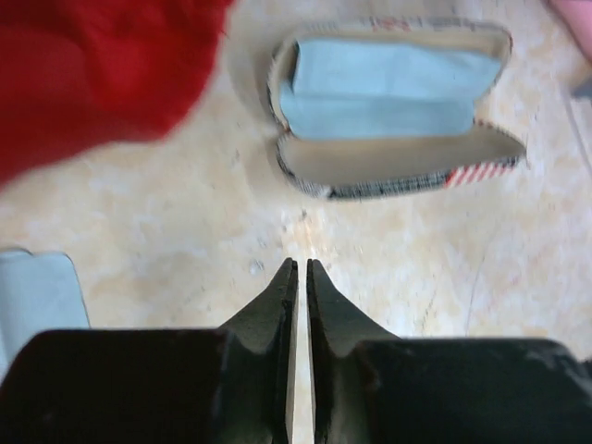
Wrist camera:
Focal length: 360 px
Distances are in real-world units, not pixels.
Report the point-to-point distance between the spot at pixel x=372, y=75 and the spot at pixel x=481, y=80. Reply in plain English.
The real-world distance between the spot at pixel x=372, y=75 and the spot at pixel x=481, y=80 is approximately 8 centimeters.
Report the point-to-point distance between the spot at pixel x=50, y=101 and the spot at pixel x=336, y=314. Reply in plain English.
The real-world distance between the spot at pixel x=50, y=101 and the spot at pixel x=336, y=314 is approximately 18 centimeters.
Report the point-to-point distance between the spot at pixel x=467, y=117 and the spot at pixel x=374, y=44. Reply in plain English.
The real-world distance between the spot at pixel x=467, y=117 and the spot at pixel x=374, y=44 is approximately 9 centimeters.
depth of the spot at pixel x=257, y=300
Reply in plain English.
The spot at pixel x=257, y=300 sits 10 centimeters from the camera.
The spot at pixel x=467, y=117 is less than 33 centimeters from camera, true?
Yes.
